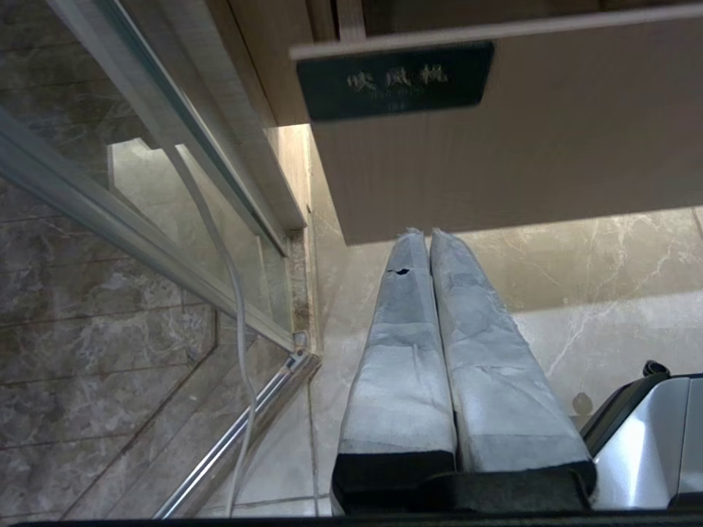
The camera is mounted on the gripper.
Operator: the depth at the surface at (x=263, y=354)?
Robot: About 20.9 in.
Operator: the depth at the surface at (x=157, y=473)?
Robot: About 20.3 in.
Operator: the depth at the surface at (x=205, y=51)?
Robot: About 12.2 in.
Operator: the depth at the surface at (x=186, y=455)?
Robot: About 20.4 in.
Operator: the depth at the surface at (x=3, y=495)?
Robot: About 20.5 in.
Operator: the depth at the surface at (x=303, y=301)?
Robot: About 22.0 in.
